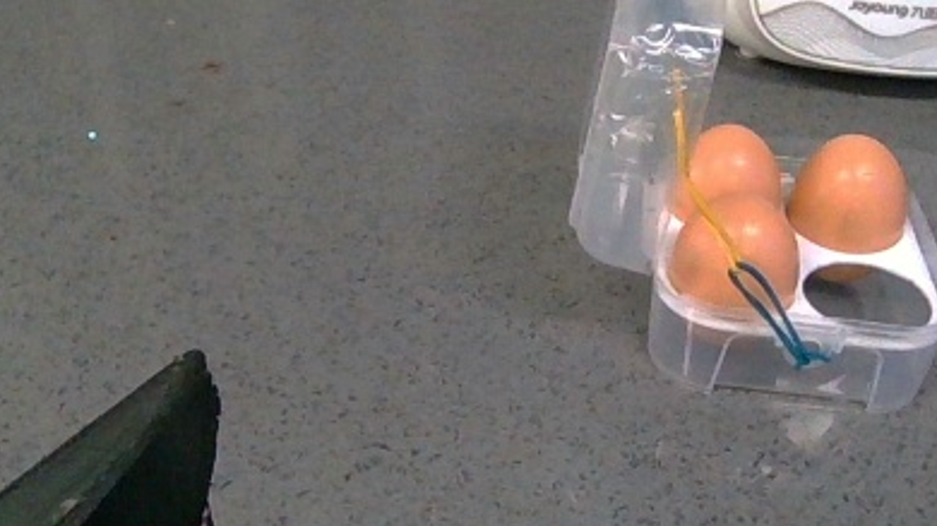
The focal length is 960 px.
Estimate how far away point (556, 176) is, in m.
0.441
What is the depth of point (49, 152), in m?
0.436
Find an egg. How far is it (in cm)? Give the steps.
Pixel: (849, 198)
Endpoints: (791, 194), (909, 194)
Size in the image = 909 - 791 = 118 px
Actual size: about 4.1 cm
Distance = focal length * actual size / size in the image = 960 * 4.1 / 118 = 33.4 cm
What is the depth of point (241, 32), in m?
0.563
